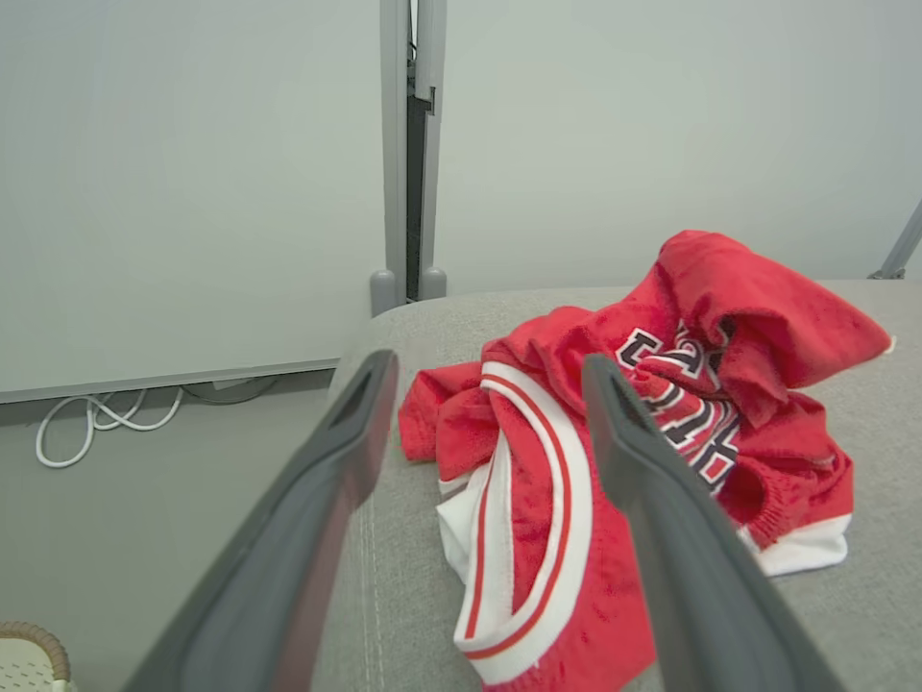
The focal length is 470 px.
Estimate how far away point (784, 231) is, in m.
0.890
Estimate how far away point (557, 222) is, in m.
0.748
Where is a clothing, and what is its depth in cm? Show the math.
Location: (555, 452)
Edges: (452, 566), (888, 335)
Apparent size = sqrt((888 - 452)^2 + (566 - 335)^2) = 493 px
Physical size ≈ 23.1 cm
Distance = focal length * physical size / apparent size = 470 * 23.1 / 493 = 22.0 cm
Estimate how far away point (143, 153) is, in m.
0.537
